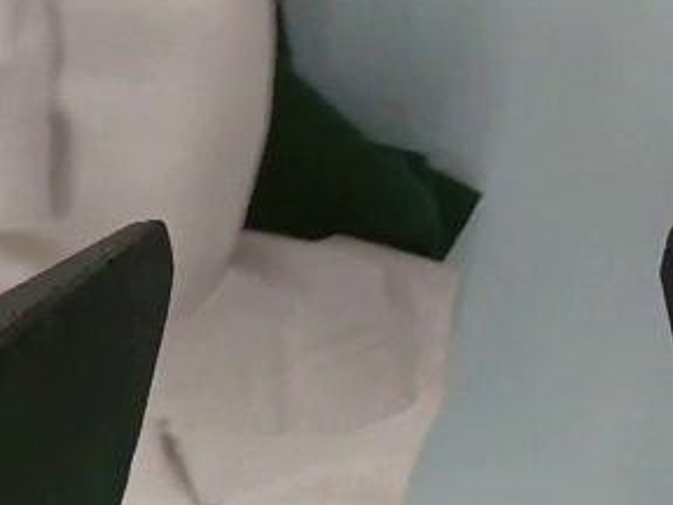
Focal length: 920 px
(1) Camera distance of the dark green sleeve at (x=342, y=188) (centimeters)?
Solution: 24.5
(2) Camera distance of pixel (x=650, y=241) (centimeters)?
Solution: 29.5
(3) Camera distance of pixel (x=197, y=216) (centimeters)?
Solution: 22.0
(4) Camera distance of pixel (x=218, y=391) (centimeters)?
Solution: 22.0
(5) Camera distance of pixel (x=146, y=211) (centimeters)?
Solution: 22.4
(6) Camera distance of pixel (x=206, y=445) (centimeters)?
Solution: 28.5
